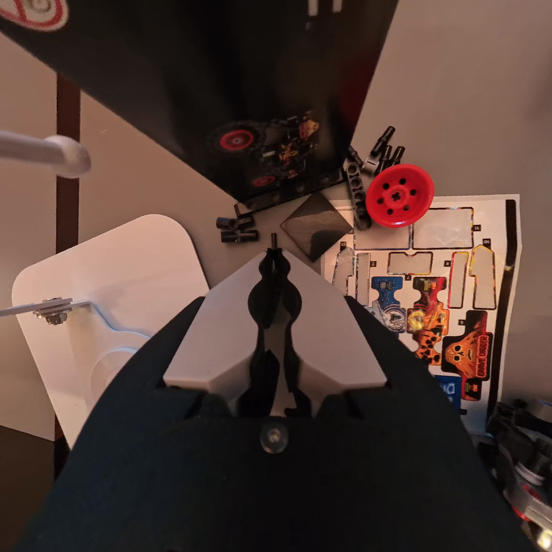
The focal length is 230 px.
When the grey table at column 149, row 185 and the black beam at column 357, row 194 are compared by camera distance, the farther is the grey table.
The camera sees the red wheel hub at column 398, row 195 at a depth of 127 millimetres.
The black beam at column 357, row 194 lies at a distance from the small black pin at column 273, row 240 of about 58 millimetres.
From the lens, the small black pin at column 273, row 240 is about 151 millimetres away.
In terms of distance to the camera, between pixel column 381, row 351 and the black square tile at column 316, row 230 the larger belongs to the black square tile at column 316, row 230.
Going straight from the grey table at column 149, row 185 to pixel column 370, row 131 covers 149 millimetres.
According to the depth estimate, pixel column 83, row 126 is 167 millimetres from the camera.
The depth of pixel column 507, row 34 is 121 millimetres.
